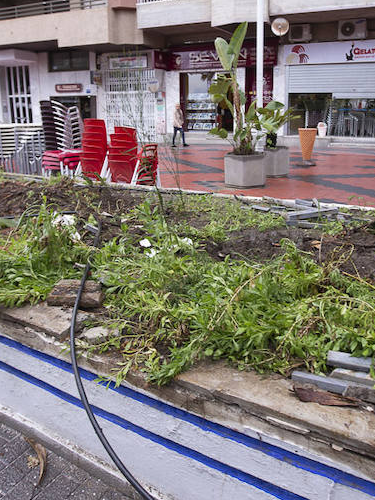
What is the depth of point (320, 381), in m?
1.716
